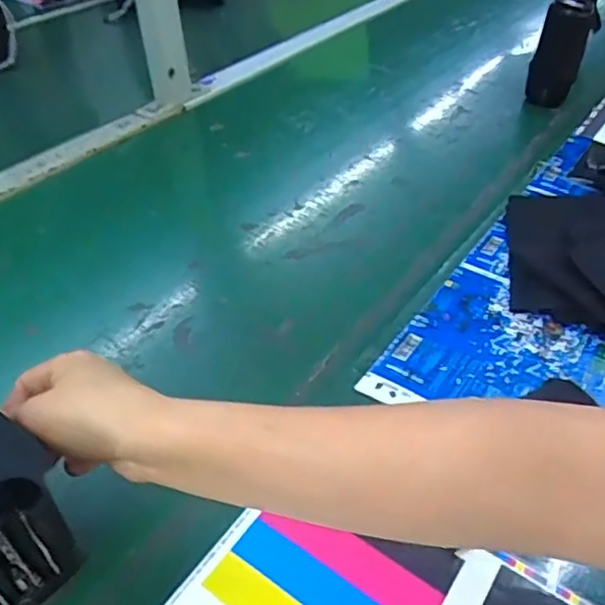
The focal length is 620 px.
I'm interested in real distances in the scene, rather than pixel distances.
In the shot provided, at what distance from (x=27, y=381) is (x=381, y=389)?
25.8cm

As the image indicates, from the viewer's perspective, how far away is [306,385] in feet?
1.689

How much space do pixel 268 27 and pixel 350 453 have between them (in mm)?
1516

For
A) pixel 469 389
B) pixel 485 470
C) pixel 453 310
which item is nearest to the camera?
pixel 485 470

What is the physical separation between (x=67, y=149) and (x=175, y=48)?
196 mm

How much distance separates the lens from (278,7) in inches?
59.33

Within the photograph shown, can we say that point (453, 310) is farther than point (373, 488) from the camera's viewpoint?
Yes

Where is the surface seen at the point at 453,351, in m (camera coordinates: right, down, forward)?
(0.130, 0.042, 0.529)

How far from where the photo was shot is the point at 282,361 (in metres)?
0.538

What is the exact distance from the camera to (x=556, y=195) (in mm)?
694

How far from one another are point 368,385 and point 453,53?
76.4 cm

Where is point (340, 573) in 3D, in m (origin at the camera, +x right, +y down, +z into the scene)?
(0.024, 0.169, 0.399)

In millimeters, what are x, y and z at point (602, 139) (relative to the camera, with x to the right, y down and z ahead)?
(391, -212, 779)

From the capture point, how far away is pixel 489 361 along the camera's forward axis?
1.706 feet

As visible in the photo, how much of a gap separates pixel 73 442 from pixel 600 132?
73.8cm

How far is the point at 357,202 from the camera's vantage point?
2.259ft

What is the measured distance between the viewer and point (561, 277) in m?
0.546

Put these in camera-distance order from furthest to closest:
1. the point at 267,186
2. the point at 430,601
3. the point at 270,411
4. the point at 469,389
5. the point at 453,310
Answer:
the point at 267,186, the point at 453,310, the point at 469,389, the point at 430,601, the point at 270,411

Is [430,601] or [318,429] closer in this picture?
[318,429]

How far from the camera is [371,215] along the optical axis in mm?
680

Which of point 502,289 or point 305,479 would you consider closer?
point 305,479

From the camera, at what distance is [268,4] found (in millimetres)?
1498

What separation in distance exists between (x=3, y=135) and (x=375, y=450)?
3.048 ft
